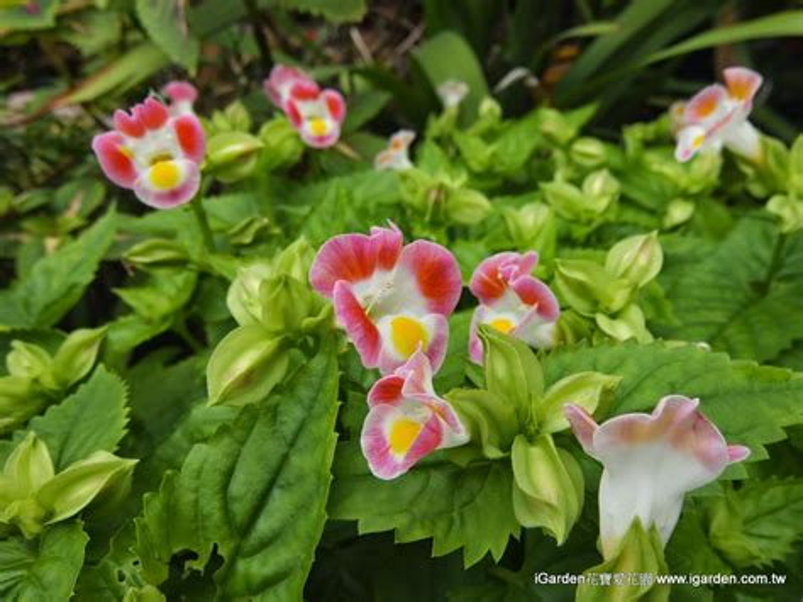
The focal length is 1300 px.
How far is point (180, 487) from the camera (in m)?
0.208
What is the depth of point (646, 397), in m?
0.210
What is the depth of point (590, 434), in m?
0.182
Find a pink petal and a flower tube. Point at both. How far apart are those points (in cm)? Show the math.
Pink petal: at (354, 258), depth ≈ 20.1 cm
Flower tube: at (651, 463), depth ≈ 18.3 cm
Offset across the image ≈ 5.2 cm
Depth offset = 20.1 - 18.3 = 1.8 cm
Distance = √(offset across the image² + depth offset²) = √(5.2² + 1.8²) = 5.5 cm
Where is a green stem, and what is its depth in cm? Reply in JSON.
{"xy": [204, 224], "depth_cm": 27.5}
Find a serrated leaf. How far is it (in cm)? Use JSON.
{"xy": [429, 504], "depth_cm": 20.1}
